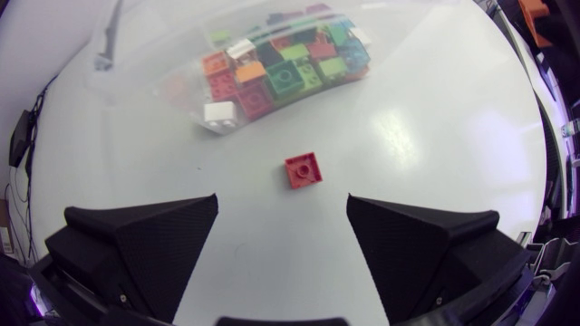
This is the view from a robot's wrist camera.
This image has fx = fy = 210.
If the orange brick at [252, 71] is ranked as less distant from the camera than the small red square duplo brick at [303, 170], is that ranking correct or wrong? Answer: Correct
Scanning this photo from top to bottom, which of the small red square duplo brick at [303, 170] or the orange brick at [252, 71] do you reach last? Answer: The small red square duplo brick
